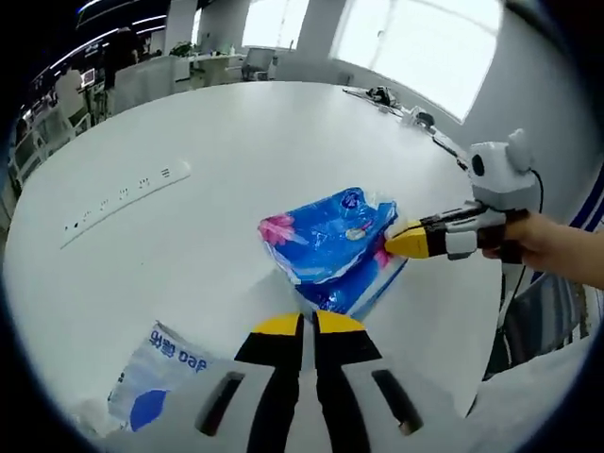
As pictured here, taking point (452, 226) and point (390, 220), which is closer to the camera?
point (452, 226)

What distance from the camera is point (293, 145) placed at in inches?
15.20

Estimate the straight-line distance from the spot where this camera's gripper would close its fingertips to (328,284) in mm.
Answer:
23

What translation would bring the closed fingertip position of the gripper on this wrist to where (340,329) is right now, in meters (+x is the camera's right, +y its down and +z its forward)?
(0.018, 0.001, -0.036)

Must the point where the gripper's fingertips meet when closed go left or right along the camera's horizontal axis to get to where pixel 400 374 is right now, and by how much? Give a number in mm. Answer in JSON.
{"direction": "right", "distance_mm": 35}

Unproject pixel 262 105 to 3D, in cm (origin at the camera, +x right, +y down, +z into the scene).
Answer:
(-14.0, -36.7, 52.4)

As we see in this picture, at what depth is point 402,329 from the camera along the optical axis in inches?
7.52

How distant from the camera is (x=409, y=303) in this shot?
8.51 inches

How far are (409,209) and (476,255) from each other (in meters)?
0.20

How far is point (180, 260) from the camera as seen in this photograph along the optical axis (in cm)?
18.5

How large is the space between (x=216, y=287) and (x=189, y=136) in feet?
1.11

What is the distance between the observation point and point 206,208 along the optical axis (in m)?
0.24

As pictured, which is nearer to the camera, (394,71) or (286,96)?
(286,96)

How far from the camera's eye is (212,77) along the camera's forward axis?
224.6cm

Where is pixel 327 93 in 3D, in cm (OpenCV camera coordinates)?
(9.5, -63.6, 81.9)

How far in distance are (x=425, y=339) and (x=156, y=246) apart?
0.34 meters

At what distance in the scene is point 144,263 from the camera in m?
0.17

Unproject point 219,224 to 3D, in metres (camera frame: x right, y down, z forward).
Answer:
(-0.109, 0.000, 0.228)

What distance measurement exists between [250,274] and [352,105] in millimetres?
860

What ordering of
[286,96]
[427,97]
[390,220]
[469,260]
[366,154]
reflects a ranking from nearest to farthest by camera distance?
[390,220], [469,260], [366,154], [286,96], [427,97]

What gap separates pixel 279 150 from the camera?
0.36m

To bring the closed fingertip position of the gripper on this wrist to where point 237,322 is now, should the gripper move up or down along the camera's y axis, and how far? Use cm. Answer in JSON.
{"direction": "down", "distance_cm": 4.1}

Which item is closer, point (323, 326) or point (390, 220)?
point (323, 326)

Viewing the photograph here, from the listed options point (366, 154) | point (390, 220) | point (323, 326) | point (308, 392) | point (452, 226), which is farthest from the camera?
point (366, 154)

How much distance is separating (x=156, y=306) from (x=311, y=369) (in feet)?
0.54

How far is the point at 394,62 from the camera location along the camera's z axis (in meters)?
1.46

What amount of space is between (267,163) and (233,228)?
14.9 centimetres
